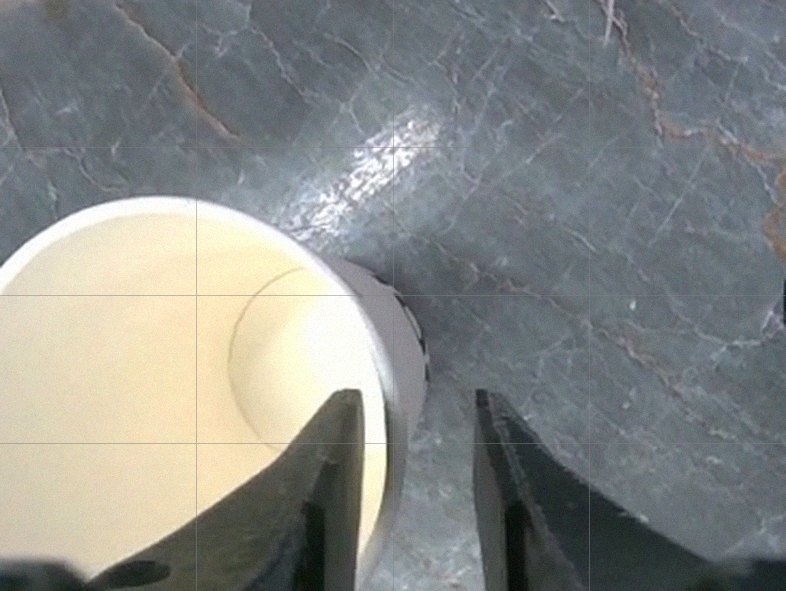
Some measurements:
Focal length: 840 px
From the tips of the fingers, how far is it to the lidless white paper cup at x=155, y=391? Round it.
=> 3 in from the fingertips.
